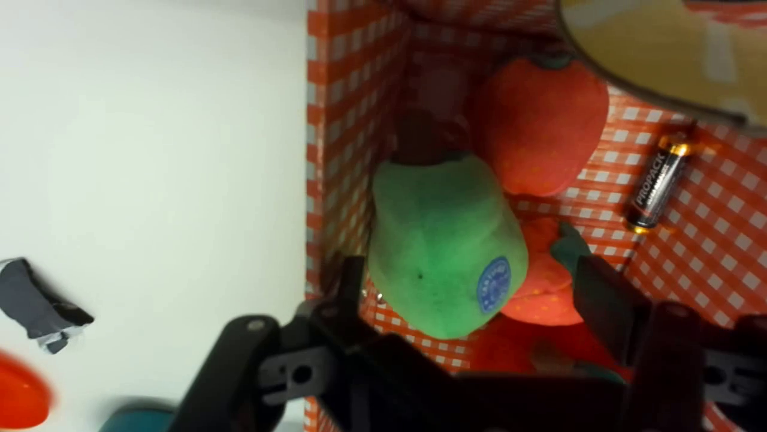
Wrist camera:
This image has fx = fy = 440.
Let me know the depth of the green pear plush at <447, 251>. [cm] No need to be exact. 15 centimetres
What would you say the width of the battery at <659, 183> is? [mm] 14 millimetres
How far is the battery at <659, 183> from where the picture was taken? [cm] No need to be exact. 20 centimetres
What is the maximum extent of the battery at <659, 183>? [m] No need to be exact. 0.05 metres
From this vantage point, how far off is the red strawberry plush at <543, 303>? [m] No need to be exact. 0.19 metres
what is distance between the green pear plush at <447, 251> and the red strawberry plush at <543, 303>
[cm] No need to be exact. 7 centimetres
